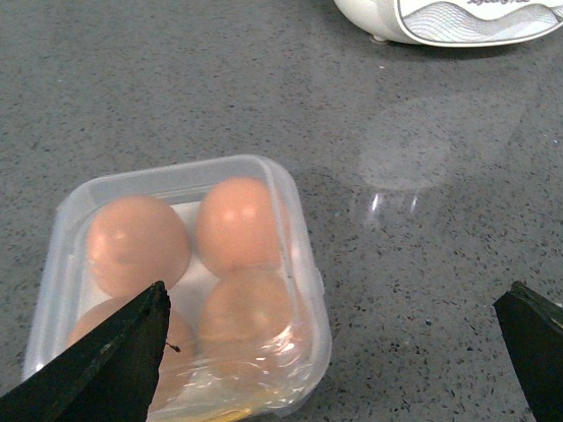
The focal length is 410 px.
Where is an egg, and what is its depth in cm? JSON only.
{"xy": [136, 240], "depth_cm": 14.5}
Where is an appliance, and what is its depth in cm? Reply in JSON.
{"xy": [431, 2], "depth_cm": 27.0}
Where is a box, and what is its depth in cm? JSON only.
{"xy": [213, 394], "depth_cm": 13.0}
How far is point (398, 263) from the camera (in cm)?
20.9
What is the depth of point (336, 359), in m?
0.179
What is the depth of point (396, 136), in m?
0.268
